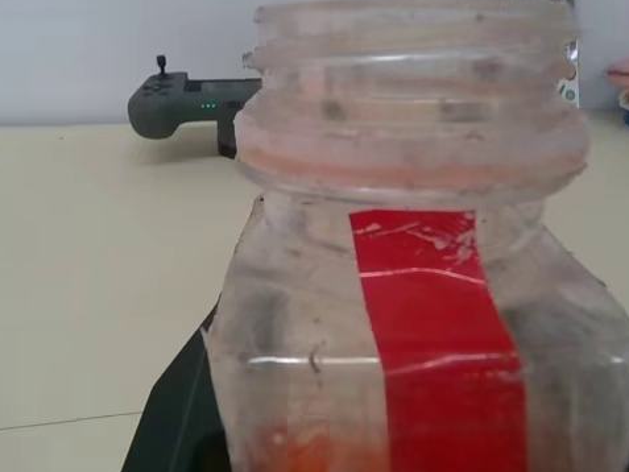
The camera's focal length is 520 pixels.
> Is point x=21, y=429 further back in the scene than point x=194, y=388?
Yes
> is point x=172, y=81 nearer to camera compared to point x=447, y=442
No
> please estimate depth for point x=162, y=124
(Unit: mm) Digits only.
418
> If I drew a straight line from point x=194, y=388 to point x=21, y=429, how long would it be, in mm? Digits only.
175
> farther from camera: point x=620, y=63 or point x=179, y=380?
point x=620, y=63
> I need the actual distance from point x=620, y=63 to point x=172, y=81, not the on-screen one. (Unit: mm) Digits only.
465
